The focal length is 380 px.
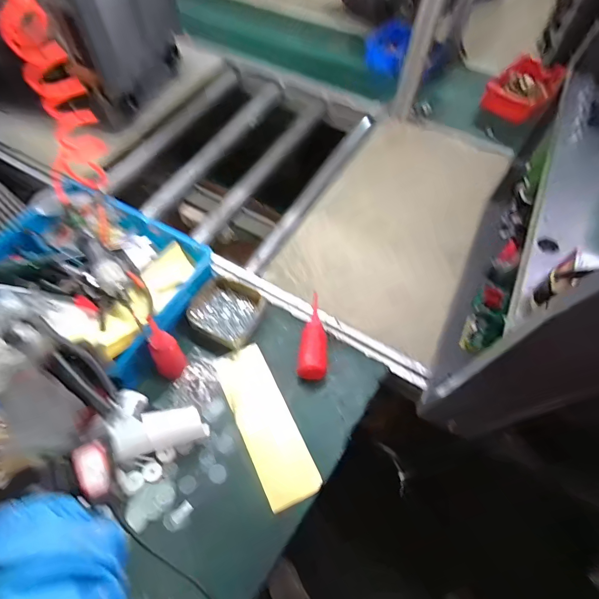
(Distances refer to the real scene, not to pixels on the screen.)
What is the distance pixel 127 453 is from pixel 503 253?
2.422ft

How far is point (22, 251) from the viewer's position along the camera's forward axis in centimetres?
68.8

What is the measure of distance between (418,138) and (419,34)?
0.209m

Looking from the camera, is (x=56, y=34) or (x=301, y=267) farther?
(x=56, y=34)

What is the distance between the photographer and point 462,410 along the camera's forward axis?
1.761 ft

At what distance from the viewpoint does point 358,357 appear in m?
0.664

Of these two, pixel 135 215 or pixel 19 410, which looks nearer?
pixel 19 410

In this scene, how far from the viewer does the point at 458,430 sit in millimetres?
570

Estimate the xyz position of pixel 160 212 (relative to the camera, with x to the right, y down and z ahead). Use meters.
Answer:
(-0.311, -0.190, 0.835)

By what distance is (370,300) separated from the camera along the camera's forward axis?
0.765m

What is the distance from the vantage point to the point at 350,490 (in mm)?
1371

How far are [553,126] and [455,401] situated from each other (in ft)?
1.530

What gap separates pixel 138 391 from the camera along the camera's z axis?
0.588 meters

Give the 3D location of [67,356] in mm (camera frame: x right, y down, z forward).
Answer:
(-272, 68, 418)

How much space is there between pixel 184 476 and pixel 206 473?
3.4cm

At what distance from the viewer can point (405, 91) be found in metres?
0.977

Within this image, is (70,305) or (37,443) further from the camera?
(70,305)

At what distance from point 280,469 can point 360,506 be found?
97.9 centimetres

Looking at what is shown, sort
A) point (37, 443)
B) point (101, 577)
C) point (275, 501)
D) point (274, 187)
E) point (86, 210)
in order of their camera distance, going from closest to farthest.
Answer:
point (101, 577), point (37, 443), point (275, 501), point (86, 210), point (274, 187)

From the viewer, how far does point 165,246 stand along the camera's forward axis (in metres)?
0.735

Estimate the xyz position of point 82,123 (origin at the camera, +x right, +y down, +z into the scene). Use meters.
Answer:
(-0.422, -0.338, 0.731)

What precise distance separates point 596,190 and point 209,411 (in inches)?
25.72

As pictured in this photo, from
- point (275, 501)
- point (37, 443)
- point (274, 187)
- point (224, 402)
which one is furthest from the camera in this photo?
point (274, 187)
